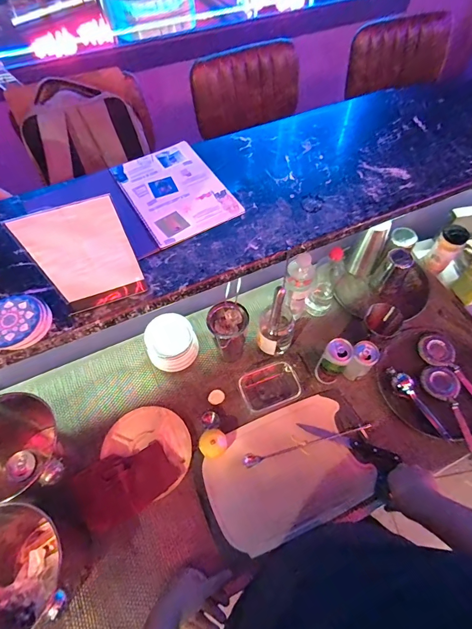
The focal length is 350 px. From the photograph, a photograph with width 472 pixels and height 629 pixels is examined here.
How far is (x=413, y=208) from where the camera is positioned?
80.5 centimetres

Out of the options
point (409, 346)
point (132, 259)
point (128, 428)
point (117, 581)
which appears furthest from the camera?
point (409, 346)

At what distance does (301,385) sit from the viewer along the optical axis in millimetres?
875

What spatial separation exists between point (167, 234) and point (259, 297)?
1.201 ft

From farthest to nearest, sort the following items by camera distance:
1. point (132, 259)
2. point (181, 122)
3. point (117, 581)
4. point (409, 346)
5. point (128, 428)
point (181, 122) → point (409, 346) → point (128, 428) → point (117, 581) → point (132, 259)

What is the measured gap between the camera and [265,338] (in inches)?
32.86

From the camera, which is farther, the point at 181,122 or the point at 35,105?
the point at 181,122

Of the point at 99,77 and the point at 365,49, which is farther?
the point at 365,49

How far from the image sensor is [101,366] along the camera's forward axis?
90.2 centimetres

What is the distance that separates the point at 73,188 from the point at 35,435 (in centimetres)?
59.0

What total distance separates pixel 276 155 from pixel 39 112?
1.926 feet

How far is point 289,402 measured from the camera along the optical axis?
847 mm

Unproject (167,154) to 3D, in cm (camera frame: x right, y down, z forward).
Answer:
(-17.6, -41.2, 89.7)

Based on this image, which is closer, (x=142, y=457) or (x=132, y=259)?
(x=132, y=259)

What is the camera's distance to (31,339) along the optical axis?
0.615 m

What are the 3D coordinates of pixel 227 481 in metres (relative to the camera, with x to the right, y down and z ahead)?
(-0.018, 0.363, 0.758)

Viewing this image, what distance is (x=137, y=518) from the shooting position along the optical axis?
0.711 m

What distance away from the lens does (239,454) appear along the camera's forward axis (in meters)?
0.782

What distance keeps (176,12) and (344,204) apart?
6.140ft

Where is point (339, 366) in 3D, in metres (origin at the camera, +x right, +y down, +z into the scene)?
(0.225, 0.112, 0.759)

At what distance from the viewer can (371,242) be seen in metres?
0.937

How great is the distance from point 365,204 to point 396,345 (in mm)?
363

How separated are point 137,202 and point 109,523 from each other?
2.240ft
